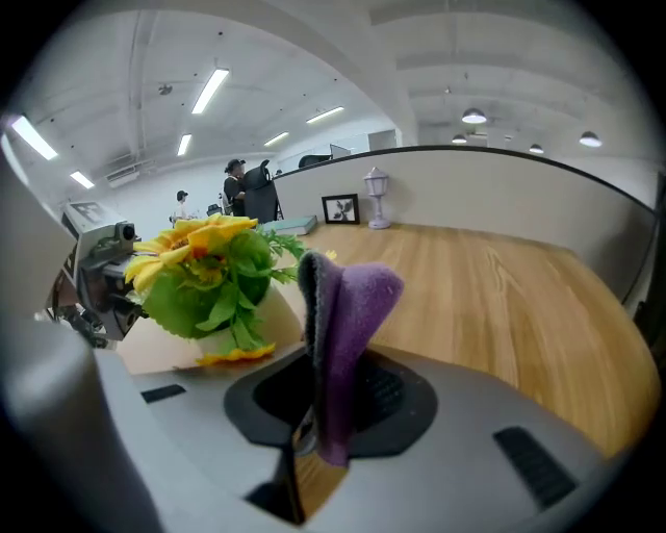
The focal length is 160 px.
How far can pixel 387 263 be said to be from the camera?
301mm

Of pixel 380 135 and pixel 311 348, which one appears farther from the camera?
pixel 380 135

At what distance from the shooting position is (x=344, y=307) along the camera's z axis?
0.076 metres

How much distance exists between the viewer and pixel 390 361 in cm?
7.1

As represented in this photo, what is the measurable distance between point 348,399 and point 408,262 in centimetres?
27.1

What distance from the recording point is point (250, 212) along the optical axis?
1089 millimetres

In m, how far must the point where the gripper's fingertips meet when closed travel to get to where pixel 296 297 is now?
0.157

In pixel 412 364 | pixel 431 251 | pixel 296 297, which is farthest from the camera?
pixel 431 251

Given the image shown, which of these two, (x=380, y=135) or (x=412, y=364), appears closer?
(x=412, y=364)

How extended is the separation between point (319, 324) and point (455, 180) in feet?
1.767

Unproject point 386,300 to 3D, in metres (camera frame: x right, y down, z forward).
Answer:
(0.029, 0.020, 0.079)

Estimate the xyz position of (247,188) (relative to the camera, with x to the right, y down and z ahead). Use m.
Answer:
(-0.673, -0.585, 1.079)

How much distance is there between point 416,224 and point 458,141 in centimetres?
634.7

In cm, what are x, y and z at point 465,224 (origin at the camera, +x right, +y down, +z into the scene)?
(41.8, -12.1, 39.6)

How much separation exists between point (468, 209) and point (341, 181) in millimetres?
443

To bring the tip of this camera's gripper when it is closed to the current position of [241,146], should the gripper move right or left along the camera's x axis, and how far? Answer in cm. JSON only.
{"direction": "left", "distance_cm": 313.0}

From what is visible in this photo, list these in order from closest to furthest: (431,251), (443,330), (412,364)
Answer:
(412,364), (443,330), (431,251)

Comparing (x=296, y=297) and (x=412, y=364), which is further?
(x=296, y=297)

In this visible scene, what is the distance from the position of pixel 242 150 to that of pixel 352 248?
6.447 metres

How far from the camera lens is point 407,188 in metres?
0.447

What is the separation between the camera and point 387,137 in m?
3.664

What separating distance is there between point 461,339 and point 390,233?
35.8cm

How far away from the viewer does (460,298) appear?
0.612 feet

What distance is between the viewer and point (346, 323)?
75mm

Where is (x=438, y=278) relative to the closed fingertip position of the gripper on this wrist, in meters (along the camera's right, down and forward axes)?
(0.186, -0.027, 0.128)

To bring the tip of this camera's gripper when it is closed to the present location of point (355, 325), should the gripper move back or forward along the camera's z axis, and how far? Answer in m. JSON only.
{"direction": "back", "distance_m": 0.032}

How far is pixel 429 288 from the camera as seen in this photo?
0.714 feet
